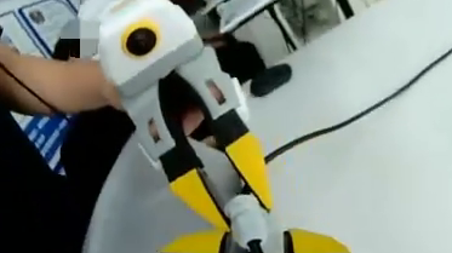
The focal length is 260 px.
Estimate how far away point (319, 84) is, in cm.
45.4
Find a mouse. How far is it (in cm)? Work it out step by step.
Position in the image: (276, 75)
Edges: (251, 92), (289, 66)
Span in pixels = sqrt((289 - 251)**2 + (92 - 66)**2) = 46 px
Actual span ~ 9.6 cm
Distance from the camera = focal length * actual span / span in pixels = 260 * 9.6 / 46 = 54.3 cm
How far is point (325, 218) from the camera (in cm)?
26.0
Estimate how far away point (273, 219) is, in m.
0.299
